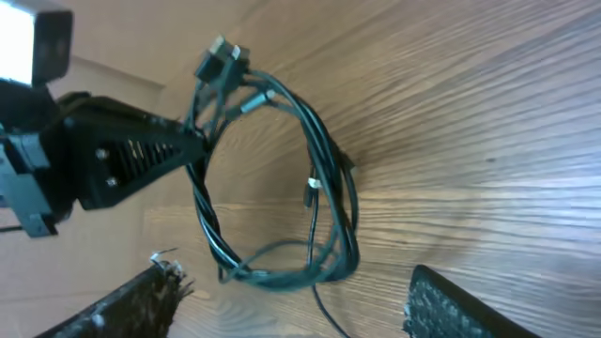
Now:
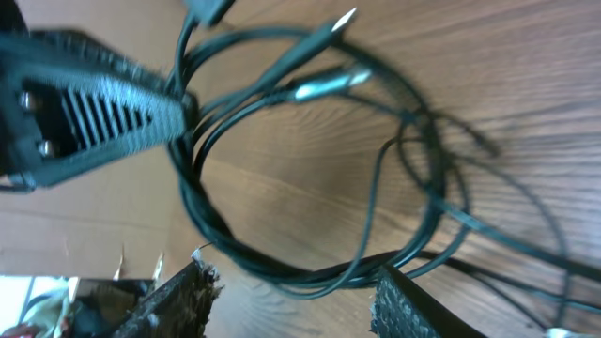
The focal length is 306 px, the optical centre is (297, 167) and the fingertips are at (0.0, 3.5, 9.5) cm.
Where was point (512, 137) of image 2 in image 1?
[367, 115]
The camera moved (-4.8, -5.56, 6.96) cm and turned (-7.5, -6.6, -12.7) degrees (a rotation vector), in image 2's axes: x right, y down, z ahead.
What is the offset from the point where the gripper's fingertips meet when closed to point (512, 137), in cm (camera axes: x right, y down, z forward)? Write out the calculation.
In image 1: (367, 115)
Lens distortion: small
Without the rotation = (367, 115) rotated by (7.5, 6.6, 12.7) degrees = (423, 92)
Disparity in x = 423 - 512 = -89 px
Pixels from centre = 423 - 297 = 126 px
Depth = (focal length · move right - pixels from centre · move ahead) / disparity = (306 · (-4.8) - 126 · 6.96) / (-89) = (-1468.8 - 876.96) / (-89) = -2345.76 / (-89) = 26.4 cm
Right of the camera ≈ 18.7 cm
Down from the camera ≈ -2.6 cm
From the fingertips = (right, down, depth) - fingertips = (18.7, -2.6, 26.4) - (0.0, 3.5, 9.5) = (18.7, -6.1, 16.9) cm
Between the fingers? no
